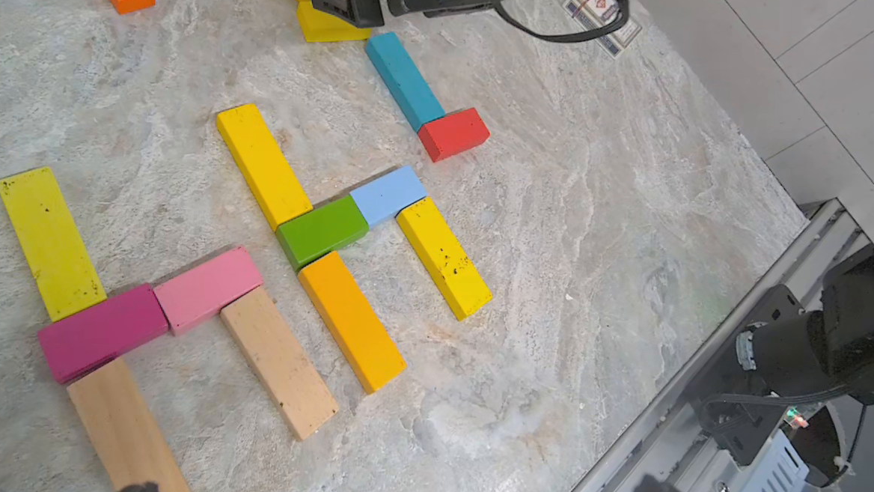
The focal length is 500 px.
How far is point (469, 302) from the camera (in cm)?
37.1
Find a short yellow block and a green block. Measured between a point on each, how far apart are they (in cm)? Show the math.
Short yellow block: pixel (447, 263), depth ≈ 37.7 cm
Green block: pixel (333, 225), depth ≈ 35.5 cm
Gap across the image ≈ 8.7 cm
Depth gap = 37.7 − 35.5 = 2.2 cm
Total distance = √(gap across the image² + depth gap²) = √(8.7² + 2.2²) = 9.0 cm
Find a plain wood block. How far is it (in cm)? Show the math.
Pixel: (253, 319)
Opposite edges: (239, 298), (320, 426)
Size in pixels = √((320 − 239)² + (426 − 298)²) = 151 px
Physical size ≈ 8.8 cm
Distance from the camera = focal length × physical size ÷ size in pixels = 500 × 8.8 ÷ 151 = 29.1 cm
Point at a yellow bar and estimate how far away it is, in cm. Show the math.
Pixel: (39, 213)
Opposite edges: (22, 173), (80, 311)
Size in pixels = √((80 − 22)² + (311 − 173)²) = 150 px
Physical size ≈ 8.6 cm
Distance from the camera = focal length × physical size ÷ size in pixels = 500 × 8.6 ÷ 150 = 28.7 cm
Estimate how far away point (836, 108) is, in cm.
60.5
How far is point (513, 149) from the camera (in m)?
0.460
